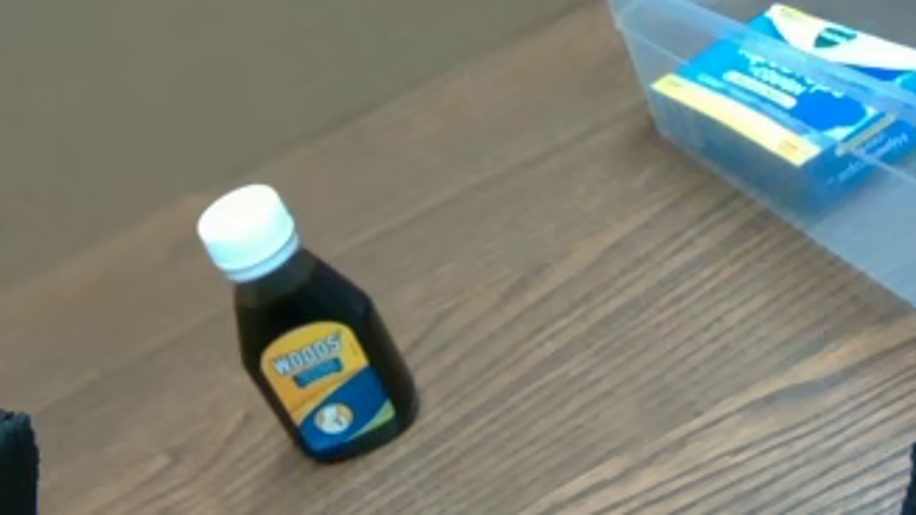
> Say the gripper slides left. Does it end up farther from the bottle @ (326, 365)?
nope
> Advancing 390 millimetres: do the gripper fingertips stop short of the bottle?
nope
